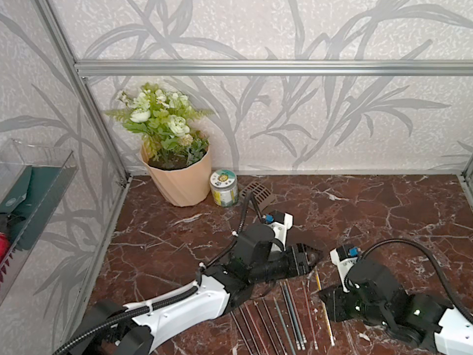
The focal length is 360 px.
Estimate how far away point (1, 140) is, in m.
0.741
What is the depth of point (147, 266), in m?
1.009
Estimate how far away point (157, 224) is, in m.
1.103
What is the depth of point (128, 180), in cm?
125.0
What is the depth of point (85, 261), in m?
1.055
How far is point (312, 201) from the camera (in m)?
1.160
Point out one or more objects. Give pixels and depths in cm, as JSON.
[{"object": "navy capped pencil", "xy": [298, 345], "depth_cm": 86.2}, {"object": "teal capped pencil", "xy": [281, 315], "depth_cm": 91.1}, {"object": "green capped pencil", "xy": [287, 290], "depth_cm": 95.3}, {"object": "black capped pencil", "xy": [269, 334], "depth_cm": 88.0}, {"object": "red pencil", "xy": [306, 294], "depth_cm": 94.8}, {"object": "terracotta flower pot", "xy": [188, 186], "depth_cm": 104.4}]
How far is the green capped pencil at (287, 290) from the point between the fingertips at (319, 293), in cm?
16.6
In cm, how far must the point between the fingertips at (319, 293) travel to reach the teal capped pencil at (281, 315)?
16.0
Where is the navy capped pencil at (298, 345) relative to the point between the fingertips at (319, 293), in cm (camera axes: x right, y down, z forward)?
-4.4, 13.9, 5.9
